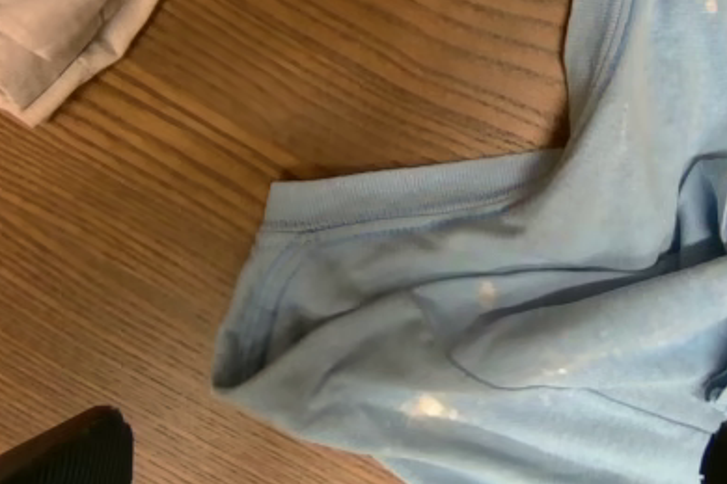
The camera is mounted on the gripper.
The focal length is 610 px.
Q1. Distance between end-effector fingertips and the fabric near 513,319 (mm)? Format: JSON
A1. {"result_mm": 129}

